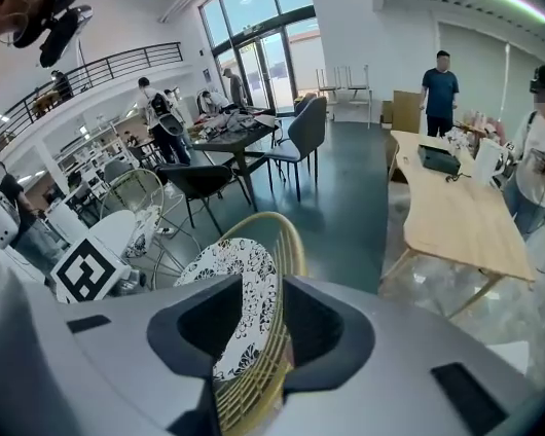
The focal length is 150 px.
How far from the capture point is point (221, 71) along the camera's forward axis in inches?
142.14

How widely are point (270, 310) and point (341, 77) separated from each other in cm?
385.2

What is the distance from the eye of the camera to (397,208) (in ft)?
4.734

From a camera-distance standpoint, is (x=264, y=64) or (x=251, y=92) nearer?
(x=264, y=64)

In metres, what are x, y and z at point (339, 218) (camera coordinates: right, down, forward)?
(0.519, 0.010, 1.159)

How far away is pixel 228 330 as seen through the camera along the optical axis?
0.082 m

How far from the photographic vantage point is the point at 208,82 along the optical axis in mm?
3868

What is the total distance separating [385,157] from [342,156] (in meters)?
0.540

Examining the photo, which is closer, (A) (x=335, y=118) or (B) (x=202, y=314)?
(B) (x=202, y=314)

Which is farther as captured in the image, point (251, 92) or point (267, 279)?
point (251, 92)

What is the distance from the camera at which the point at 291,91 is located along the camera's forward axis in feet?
10.879

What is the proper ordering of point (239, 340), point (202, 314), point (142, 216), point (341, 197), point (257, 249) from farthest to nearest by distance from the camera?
1. point (341, 197)
2. point (142, 216)
3. point (257, 249)
4. point (239, 340)
5. point (202, 314)

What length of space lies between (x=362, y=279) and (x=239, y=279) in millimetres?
958

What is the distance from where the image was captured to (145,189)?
2.357 meters

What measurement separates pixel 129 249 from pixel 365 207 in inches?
64.85

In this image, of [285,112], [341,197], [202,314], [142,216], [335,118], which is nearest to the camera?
[202,314]

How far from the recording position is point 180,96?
390.8 cm

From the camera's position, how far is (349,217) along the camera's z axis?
1144 millimetres

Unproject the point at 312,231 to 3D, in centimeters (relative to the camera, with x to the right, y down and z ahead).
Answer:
(28.9, 10.3, 112.8)

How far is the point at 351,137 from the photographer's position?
220.1cm

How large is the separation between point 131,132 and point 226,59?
3.950 metres

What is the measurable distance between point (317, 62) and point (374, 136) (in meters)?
2.366

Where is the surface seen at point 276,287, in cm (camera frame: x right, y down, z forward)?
(0.9, 15.3, 33.3)
